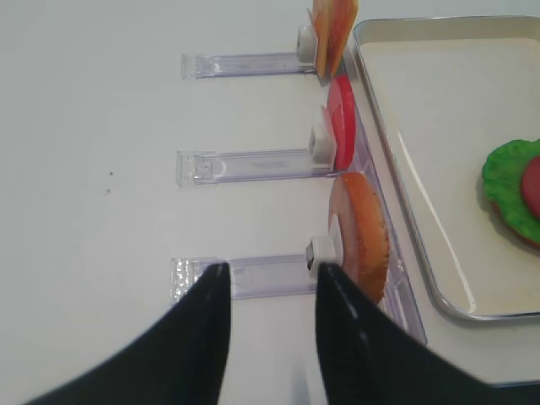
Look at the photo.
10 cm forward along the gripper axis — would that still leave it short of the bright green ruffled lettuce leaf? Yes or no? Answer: Yes.
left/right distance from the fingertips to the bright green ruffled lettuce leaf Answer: Right by 20.6 cm.
